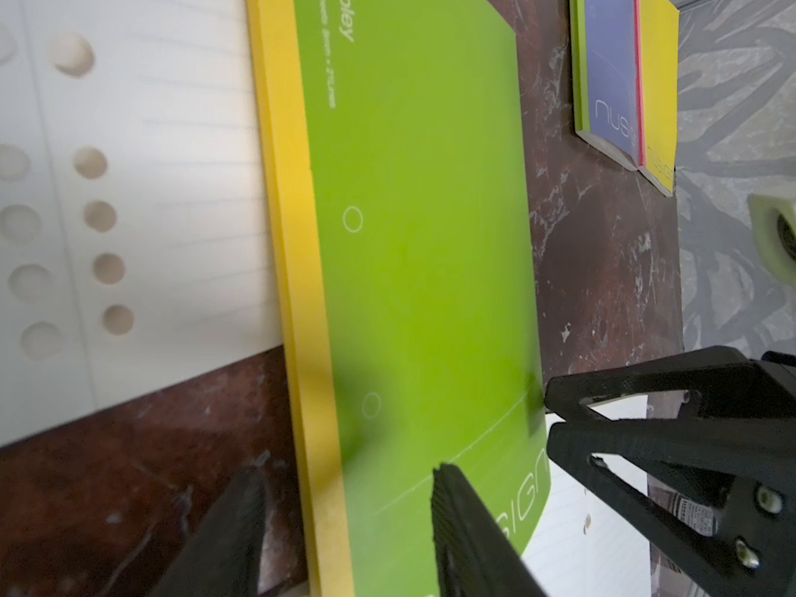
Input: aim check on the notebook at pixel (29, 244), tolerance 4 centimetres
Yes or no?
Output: No
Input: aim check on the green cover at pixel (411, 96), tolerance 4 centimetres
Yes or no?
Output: No
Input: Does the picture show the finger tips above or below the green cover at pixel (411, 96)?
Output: Below
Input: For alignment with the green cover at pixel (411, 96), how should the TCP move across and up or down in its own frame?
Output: 0.8 inches right and 2.9 inches up
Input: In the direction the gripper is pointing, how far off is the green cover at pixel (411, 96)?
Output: 2.9 inches
